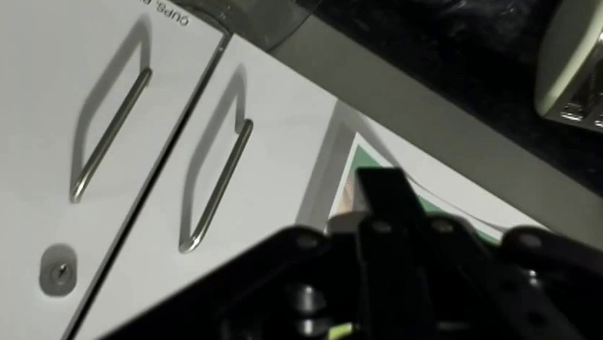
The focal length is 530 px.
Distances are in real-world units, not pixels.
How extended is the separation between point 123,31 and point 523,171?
87.7 cm

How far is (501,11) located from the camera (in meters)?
0.889

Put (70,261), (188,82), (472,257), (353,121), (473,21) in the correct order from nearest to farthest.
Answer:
(472,257) < (70,261) < (188,82) < (353,121) < (473,21)

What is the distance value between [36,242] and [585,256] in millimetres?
321

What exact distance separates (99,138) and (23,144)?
0.159 feet

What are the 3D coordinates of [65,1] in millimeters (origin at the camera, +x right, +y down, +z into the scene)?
(-178, -127, 391)

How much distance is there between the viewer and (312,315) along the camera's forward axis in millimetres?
125

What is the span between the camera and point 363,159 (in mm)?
484

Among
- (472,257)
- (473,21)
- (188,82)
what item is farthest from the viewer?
(473,21)

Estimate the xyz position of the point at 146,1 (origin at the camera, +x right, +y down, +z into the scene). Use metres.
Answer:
(-0.124, -0.134, 0.415)

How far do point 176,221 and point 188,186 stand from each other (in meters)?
0.028

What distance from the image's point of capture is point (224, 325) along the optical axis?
0.095 m

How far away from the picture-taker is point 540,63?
0.900 m

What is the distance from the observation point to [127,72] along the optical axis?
1.293ft

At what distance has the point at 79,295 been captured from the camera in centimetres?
34.2

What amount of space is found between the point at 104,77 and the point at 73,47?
3.1 centimetres

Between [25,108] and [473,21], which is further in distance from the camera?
[473,21]

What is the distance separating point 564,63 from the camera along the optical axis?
772 millimetres

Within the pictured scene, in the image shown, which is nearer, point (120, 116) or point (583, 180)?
point (120, 116)

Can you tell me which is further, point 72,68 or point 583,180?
point 583,180

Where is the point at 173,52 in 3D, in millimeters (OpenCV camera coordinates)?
(-101, -93, 413)

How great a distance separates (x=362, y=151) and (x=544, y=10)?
556mm

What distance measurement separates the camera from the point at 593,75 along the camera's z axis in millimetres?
749
